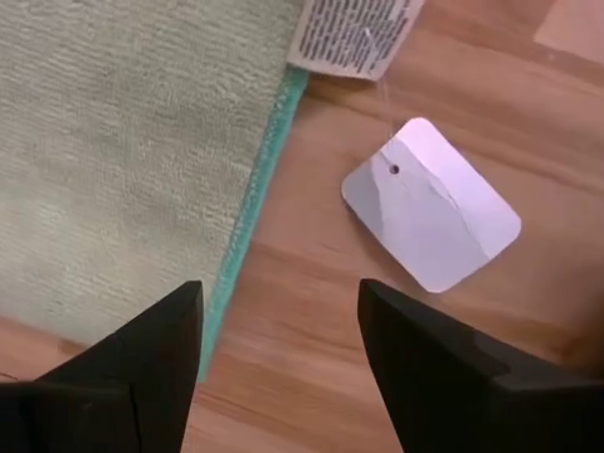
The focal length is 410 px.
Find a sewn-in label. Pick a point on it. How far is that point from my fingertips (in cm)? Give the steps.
Where the fingertips would meet: at (285, 296), depth ~ 10.9 cm
Sewn-in label: at (352, 32), depth ~ 11.2 cm
Ahead = object depth - fingertip depth = 11.2 - 10.9 = 0.3 cm
Right of the fingertips ~ 1.9 cm
Down from the fingertips ~ -7.2 cm
Distance = sqrt(ahead**2 + right**2 + down**2) = sqrt(0.3**2 + 1.9**2 + (-7.2)**2) = 7.5 cm
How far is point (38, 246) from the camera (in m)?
0.156
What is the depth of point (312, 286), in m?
0.145
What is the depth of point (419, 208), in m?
0.128
